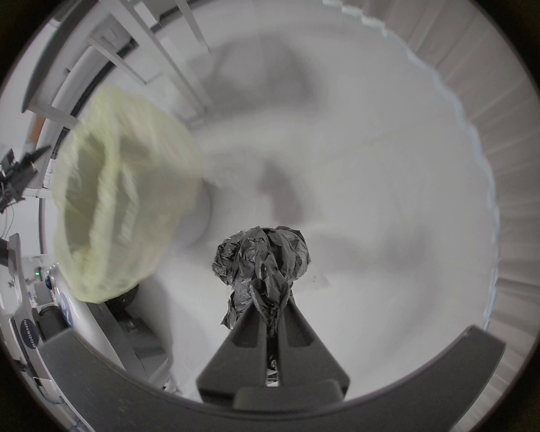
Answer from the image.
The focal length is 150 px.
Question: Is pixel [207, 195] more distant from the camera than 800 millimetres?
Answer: no

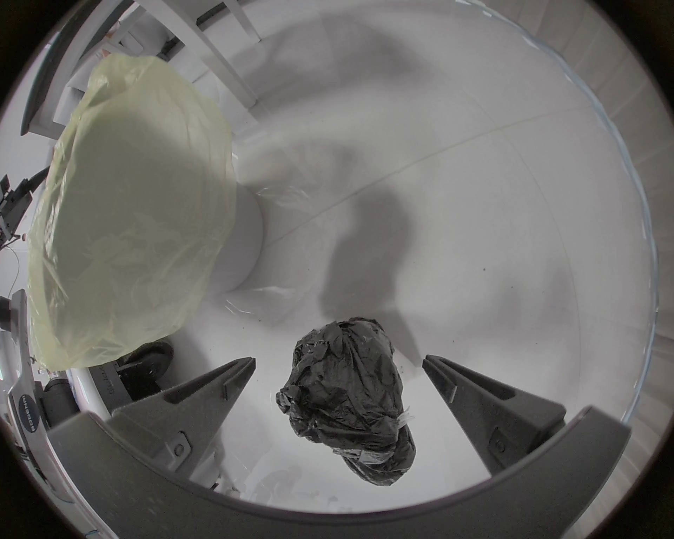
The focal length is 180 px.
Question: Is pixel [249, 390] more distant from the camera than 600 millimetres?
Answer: no

